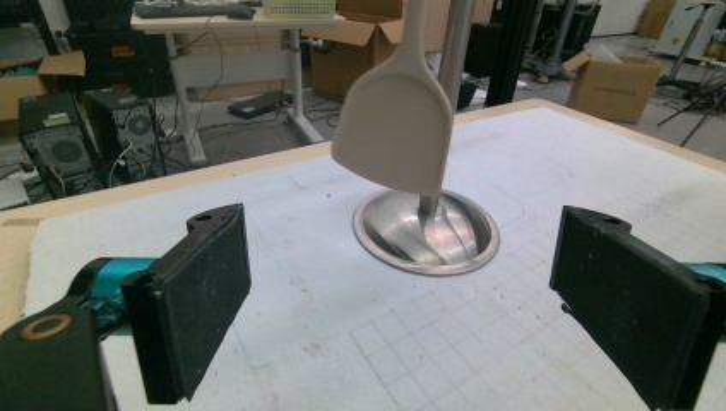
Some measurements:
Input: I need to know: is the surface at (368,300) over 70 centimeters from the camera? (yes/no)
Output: no
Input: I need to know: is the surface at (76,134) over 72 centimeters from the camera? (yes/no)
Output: yes
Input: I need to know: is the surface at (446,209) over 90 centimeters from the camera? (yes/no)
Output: no
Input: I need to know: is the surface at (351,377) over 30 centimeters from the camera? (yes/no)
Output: no
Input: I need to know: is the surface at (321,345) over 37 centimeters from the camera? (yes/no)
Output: no
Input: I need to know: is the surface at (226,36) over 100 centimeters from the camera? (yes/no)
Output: yes
